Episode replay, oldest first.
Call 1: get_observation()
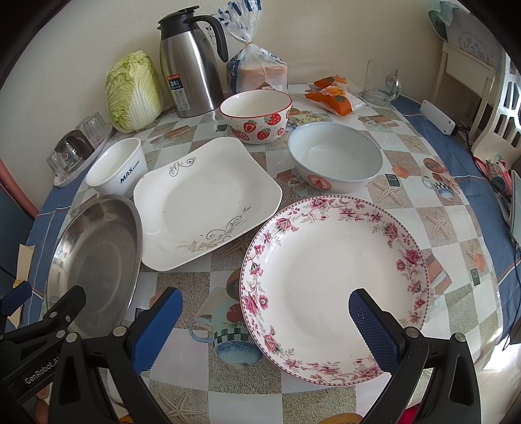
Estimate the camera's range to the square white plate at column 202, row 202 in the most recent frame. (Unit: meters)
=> about 0.241 meters
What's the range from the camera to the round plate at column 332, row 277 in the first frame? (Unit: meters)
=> about 0.180 meters
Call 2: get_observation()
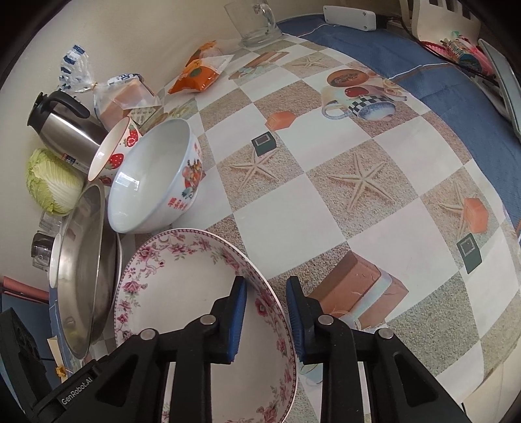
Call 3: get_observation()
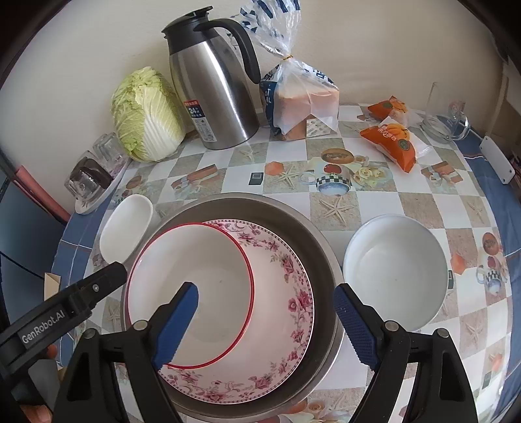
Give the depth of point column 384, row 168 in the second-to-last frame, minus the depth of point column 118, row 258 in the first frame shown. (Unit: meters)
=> -0.092 meters
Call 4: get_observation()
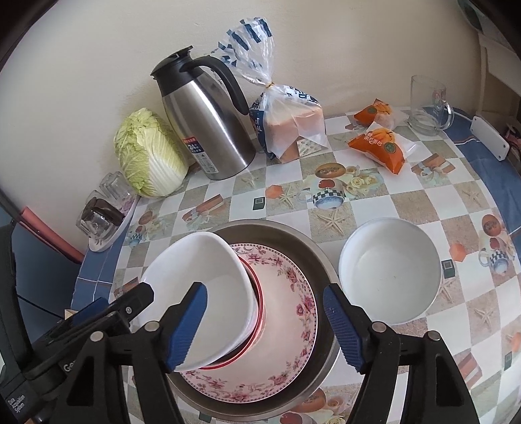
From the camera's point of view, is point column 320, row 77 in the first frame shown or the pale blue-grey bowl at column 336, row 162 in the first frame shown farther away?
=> point column 320, row 77 in the first frame shown
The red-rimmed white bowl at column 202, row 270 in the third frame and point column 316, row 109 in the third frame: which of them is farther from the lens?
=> point column 316, row 109 in the third frame
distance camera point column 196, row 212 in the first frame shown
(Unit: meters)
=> about 0.234 meters
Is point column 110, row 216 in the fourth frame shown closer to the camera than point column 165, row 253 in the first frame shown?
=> no
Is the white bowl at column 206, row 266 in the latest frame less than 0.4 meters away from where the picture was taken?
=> yes
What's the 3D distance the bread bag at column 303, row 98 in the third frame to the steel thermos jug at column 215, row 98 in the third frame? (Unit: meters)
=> about 0.143 meters
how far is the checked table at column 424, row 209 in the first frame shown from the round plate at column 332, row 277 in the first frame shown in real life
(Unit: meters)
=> about 0.178 meters
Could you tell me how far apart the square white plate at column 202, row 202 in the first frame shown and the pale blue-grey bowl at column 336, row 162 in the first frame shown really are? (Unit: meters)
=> about 0.182 meters
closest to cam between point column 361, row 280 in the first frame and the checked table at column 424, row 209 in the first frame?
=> point column 361, row 280 in the first frame
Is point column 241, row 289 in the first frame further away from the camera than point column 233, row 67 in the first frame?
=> no
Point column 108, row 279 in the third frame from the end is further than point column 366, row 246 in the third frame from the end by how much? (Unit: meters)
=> about 0.021 meters
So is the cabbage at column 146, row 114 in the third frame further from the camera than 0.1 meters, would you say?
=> yes
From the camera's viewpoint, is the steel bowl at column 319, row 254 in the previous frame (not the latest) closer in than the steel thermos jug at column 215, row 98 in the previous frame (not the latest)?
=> yes
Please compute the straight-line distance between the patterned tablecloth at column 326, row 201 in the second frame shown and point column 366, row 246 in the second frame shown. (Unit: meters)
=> about 0.042 meters
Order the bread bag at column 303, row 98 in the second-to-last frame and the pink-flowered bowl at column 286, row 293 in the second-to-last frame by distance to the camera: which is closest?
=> the pink-flowered bowl
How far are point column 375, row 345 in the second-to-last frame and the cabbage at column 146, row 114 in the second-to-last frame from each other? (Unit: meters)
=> about 0.423 meters
